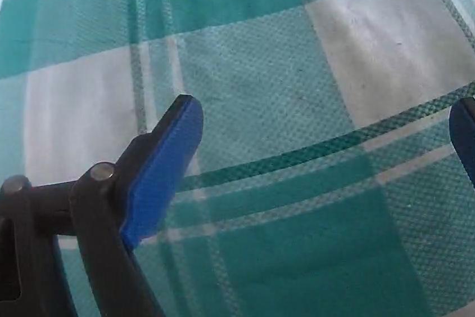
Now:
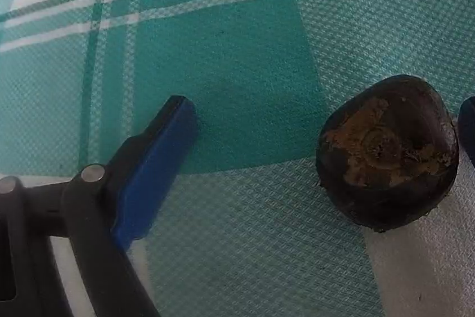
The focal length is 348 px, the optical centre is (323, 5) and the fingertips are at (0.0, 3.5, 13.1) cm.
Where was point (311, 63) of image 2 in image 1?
out of view
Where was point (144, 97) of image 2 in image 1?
out of view
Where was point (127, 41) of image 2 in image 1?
out of view
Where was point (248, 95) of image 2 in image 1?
out of view
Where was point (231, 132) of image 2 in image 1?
[238, 1]
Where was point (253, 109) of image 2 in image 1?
out of view
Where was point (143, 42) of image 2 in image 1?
out of view
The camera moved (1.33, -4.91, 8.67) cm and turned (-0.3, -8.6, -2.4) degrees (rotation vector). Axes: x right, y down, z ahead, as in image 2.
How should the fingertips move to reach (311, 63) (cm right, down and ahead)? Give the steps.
In image 1: out of view, so can't triangulate
Estimated depth ≈ 12.8 cm
Right of the camera = (x - centre x) * depth / focal length = (311 - 323) * 12.8 / 348 = -0.4 cm
Down from the camera = (y - centre y) * depth / focal length = (63 - 5) * 12.8 / 348 = 2.1 cm
From the fingertips = (right, down, depth) - fingertips = (-0.4, 2.1, 12.8) - (0.0, 3.5, 13.1) = (-0.4, -1.4, -0.3) cm
Between the fingers? maybe
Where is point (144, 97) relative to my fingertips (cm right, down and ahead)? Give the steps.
In image 1: out of view, so can't triangulate
Estimated depth ≈ 12.0 cm
Right of the camera ≈ -7.0 cm
Down from the camera ≈ 3.6 cm
From the fingertips = (right, down, depth) - fingertips = (-7.0, 3.6, 12.0) - (0.0, 3.5, 13.1) = (-7.0, 0.1, -1.1) cm
Between the fingers? no
